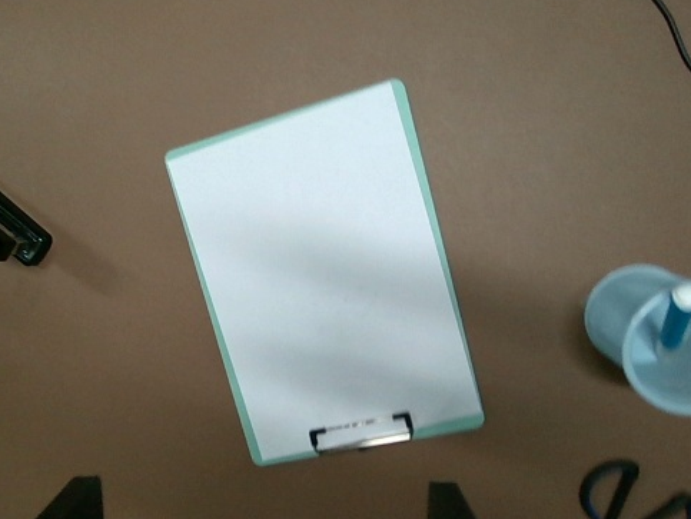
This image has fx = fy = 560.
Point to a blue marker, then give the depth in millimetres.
(x=677, y=315), 370 mm
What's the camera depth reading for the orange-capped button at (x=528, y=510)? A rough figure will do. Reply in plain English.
No orange-capped button in view, so I can't say.
